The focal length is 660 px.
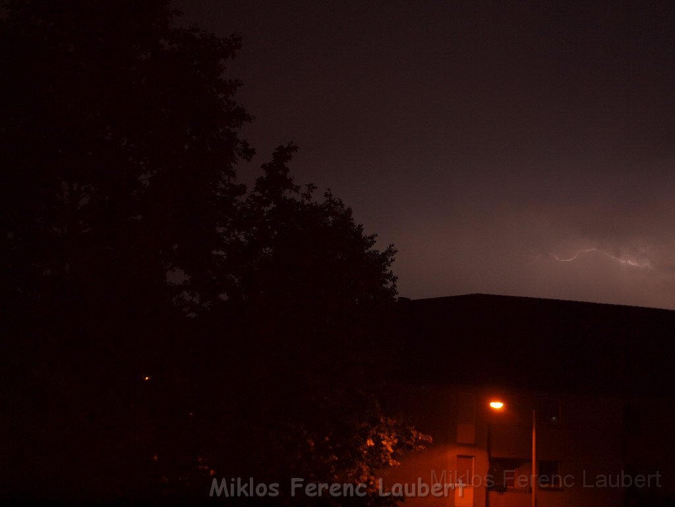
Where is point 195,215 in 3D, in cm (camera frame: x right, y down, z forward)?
(-372, -99, 1723)

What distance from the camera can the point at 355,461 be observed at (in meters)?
19.8

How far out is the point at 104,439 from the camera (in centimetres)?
1415

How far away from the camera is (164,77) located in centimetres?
1652

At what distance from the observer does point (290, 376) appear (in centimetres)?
1730

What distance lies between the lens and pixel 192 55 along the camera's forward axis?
57.2 feet

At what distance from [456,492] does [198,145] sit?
19916mm

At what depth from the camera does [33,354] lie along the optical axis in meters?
13.9

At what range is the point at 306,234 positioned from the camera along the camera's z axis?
19.5 metres

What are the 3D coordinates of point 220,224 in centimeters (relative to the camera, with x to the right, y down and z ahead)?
(-321, -80, 1805)

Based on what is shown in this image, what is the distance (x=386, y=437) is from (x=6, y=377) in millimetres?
11830

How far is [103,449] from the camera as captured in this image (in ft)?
46.5

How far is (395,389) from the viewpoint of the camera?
30969 mm

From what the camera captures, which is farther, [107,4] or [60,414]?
[107,4]

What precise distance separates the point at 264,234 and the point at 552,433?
1816cm

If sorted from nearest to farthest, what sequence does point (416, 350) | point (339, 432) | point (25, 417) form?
point (25, 417) < point (339, 432) < point (416, 350)

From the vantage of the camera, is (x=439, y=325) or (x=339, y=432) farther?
(x=439, y=325)

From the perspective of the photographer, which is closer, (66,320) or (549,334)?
(66,320)

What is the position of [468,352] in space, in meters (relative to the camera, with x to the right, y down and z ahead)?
(6.55, 4.94, 32.97)

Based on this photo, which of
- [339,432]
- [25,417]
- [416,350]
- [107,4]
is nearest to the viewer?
[25,417]

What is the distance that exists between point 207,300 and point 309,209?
464 centimetres

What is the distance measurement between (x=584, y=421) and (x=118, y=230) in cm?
2325

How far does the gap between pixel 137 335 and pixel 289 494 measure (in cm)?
536
